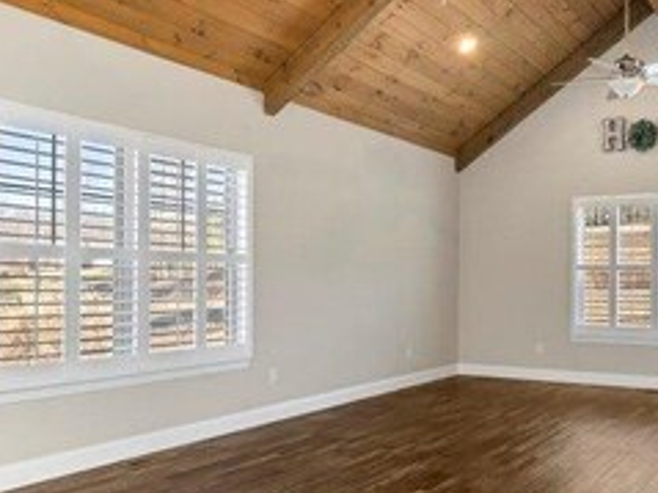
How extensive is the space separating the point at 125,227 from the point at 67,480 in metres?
1.64

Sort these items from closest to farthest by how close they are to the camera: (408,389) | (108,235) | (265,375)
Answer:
(108,235)
(265,375)
(408,389)

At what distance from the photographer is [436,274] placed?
27.1ft

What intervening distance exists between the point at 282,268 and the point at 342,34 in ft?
6.74

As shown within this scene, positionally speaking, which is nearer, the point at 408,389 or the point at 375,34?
the point at 375,34

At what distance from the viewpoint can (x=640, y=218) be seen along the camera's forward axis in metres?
7.24

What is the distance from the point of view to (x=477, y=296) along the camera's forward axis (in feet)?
27.9

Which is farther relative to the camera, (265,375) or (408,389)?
(408,389)

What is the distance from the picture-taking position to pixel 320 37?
5815mm

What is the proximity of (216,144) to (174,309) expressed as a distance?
1314 millimetres

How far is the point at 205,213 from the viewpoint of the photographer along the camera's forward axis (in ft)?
19.0

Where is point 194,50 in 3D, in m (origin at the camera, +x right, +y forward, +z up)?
(-0.89, 5.64, 1.42)

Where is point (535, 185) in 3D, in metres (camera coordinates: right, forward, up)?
(2.48, 8.07, 0.72)

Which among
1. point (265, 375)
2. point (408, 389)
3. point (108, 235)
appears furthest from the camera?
point (408, 389)

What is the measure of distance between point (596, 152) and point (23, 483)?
6108 mm

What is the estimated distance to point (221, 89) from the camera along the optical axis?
5944mm

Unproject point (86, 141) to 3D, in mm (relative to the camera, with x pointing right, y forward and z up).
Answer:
(-1438, 5055, 650)

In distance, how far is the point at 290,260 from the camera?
6.52m

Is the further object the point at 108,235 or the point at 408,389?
the point at 408,389

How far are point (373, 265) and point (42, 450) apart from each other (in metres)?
3.53

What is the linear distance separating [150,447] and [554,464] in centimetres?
282

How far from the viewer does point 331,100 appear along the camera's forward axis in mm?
6718

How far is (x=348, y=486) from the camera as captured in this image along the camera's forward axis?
14.0 feet
